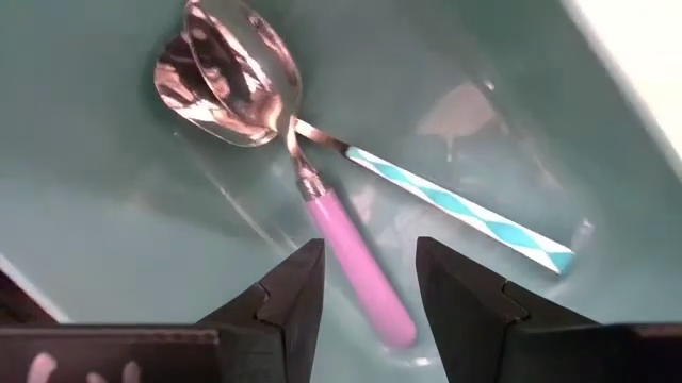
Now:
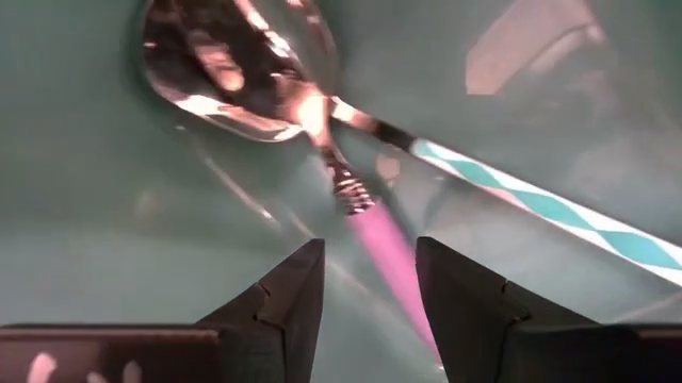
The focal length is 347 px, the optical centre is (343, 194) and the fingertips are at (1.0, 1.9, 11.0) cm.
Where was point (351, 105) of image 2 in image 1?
[308, 123]
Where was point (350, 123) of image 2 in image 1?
[307, 137]
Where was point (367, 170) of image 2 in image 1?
[319, 169]
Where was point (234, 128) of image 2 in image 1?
[219, 134]
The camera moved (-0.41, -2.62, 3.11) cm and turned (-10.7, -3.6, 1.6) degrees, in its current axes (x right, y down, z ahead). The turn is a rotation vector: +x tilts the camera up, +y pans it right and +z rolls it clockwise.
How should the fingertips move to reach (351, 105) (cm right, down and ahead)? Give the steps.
Same point in image 1: (308, 123)
Lens distortion: small
Without the rotation = (308, 123) rotated by (10.7, 3.6, -1.6) degrees = (326, 53)
Disparity in y = 53 - 105 = -52 px
Pixels from centre = 53 - 194 = -141 px
Depth = (focal length · move down - pixels from centre · move ahead) / disparity = (347 · (-2.62) - (-141) · 3.11) / (-52) = (-909.14 - (-438.51)) / (-52) = -470.63 / (-52) = 9.1 cm
Right of the camera = (x - centre x) · depth / focal length = (351 - 343) · 9.1 / 347 = 0.2 cm
Down from the camera = (y - centre y) · depth / focal length = (105 - 194) · 9.1 / 347 = -2.3 cm
Offset = (right, down, depth) - fingertips = (0.2, -2.3, 9.1) - (1.0, 1.9, 11.0) = (-0.8, -4.2, -1.9) cm
If I closed now, would that point be between the fingertips? no
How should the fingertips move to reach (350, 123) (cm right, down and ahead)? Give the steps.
Same point in image 1: (307, 137)
Lens distortion: small
Without the rotation = (307, 137) rotated by (10.7, 3.6, -1.6) degrees = (325, 69)
Disparity in y = 69 - 123 = -54 px
Pixels from centre = 69 - 194 = -125 px
Depth = (focal length · move down - pixels from centre · move ahead) / disparity = (347 · (-2.62) - (-125) · 3.11) / (-54) = (-909.14 - (-388.75)) / (-54) = -520.39 / (-54) = 9.6 cm
Right of the camera = (x - centre x) · depth / focal length = (350 - 343) · 9.6 / 347 = 0.2 cm
Down from the camera = (y - centre y) · depth / focal length = (123 - 194) · 9.6 / 347 = -2.0 cm
Offset = (right, down, depth) - fingertips = (0.2, -2.0, 9.6) - (1.0, 1.9, 11.0) = (-0.8, -3.9, -1.4) cm
If I closed now, would that point be between the fingertips? no
